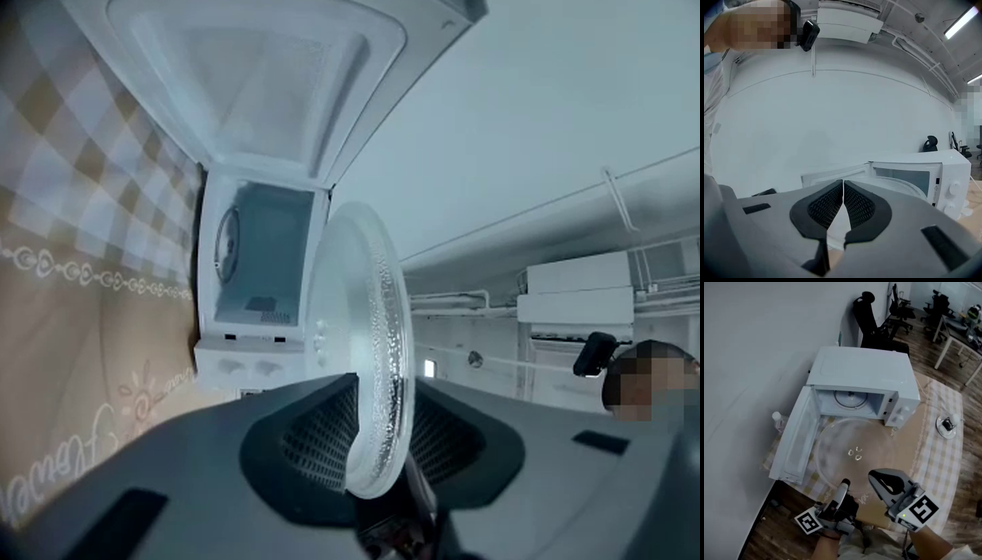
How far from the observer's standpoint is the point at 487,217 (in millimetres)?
1045

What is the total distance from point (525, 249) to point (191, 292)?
92.16 inches

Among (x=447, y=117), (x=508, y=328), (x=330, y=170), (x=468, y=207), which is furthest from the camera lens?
(x=508, y=328)

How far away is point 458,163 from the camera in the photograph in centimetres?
68.0

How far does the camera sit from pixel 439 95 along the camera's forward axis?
0.421 metres

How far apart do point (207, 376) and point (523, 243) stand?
6.945 feet

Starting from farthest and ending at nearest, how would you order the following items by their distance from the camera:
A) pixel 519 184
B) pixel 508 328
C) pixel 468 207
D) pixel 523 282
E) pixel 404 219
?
pixel 508 328
pixel 523 282
pixel 404 219
pixel 468 207
pixel 519 184

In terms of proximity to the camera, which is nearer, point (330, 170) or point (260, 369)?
point (330, 170)

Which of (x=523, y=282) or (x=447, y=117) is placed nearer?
(x=447, y=117)

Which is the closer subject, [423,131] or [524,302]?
[423,131]

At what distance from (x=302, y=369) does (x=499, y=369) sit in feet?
9.436

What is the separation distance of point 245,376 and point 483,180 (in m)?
1.096

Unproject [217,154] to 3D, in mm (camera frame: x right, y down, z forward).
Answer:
(-201, -182, 252)

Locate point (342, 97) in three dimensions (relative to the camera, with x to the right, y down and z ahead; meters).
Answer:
(-0.011, -0.148, 0.133)

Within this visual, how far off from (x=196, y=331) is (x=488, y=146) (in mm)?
1014

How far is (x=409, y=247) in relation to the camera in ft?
5.825

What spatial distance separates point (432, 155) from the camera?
672mm

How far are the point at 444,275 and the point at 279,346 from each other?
302.4cm

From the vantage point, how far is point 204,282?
0.356 meters

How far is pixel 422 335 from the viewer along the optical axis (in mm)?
3844

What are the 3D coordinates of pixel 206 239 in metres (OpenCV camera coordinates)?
(-0.266, -0.074, 0.342)

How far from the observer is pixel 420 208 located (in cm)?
109.6

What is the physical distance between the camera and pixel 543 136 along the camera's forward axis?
1.365ft
